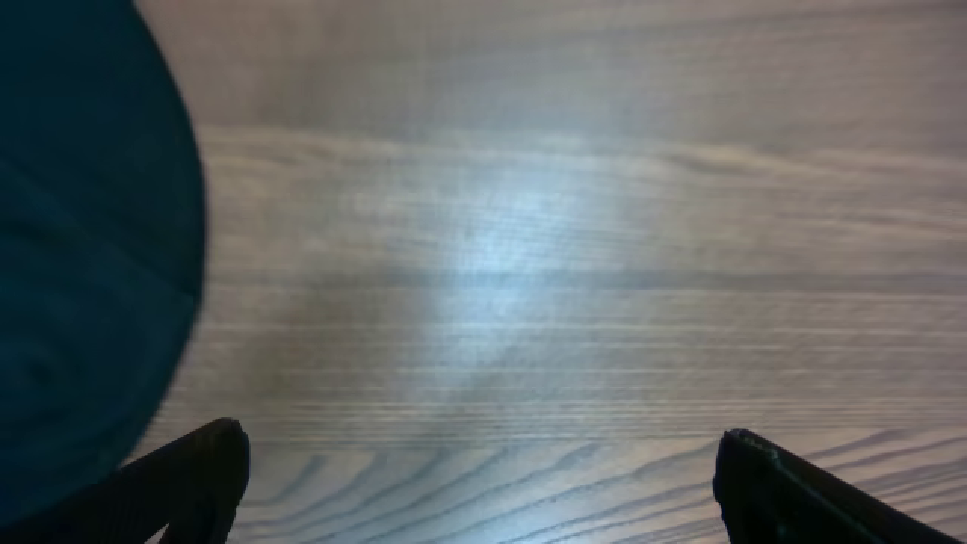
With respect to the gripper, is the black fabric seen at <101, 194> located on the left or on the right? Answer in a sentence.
I'd say left.
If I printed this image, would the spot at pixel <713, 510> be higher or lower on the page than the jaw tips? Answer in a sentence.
In the image, the spot at pixel <713, 510> appears lower than the jaw tips.
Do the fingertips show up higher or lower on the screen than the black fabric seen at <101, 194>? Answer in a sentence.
In the image, the fingertips appear lower than the black fabric seen at <101, 194>.
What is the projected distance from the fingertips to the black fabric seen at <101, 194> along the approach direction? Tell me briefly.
Roughly 0.151 metres.
